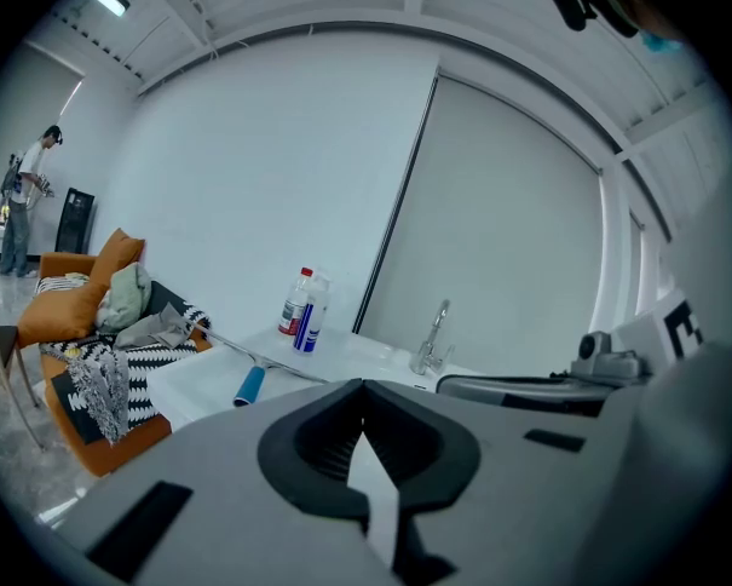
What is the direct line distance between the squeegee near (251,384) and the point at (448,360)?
51.6cm
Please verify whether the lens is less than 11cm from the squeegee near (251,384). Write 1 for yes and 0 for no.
0
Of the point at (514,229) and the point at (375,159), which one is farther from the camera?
The point at (514,229)
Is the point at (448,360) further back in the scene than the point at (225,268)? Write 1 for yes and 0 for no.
0
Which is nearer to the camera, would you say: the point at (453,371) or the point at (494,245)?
The point at (453,371)
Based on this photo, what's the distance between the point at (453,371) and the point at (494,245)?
61.2cm
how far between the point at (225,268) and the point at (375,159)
77.0cm
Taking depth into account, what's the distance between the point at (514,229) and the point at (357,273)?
83.0cm
